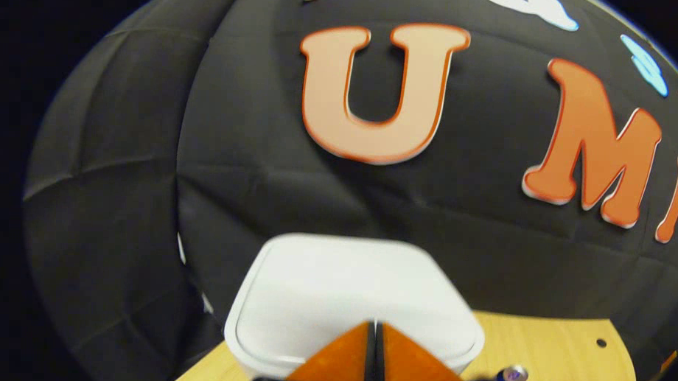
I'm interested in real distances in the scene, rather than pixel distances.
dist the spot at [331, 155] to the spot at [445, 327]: 42 centimetres
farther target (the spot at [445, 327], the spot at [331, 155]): the spot at [331, 155]
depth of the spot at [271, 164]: 55 centimetres
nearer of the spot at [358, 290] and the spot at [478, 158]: the spot at [358, 290]
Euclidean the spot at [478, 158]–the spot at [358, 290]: 33 centimetres
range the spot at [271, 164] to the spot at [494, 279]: 63 centimetres
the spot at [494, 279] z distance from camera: 43 centimetres
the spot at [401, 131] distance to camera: 42 centimetres
